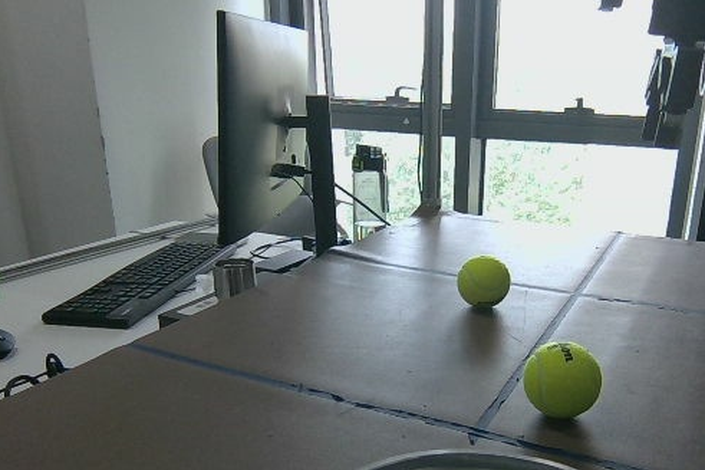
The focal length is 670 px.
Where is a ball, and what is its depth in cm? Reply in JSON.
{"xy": [562, 378], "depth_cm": 56.0}
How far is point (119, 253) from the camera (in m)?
1.39
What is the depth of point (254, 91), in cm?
100.9
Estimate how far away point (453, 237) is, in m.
1.19
